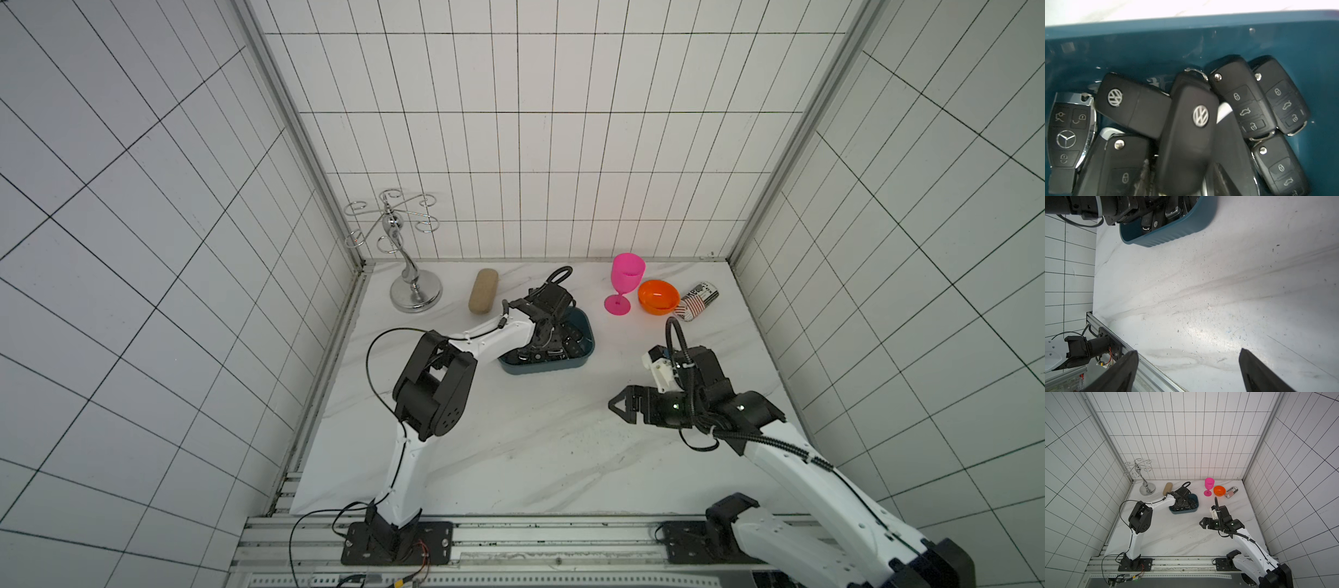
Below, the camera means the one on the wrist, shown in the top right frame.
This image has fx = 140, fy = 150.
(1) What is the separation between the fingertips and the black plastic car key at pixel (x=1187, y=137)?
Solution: Around 2.7 centimetres.
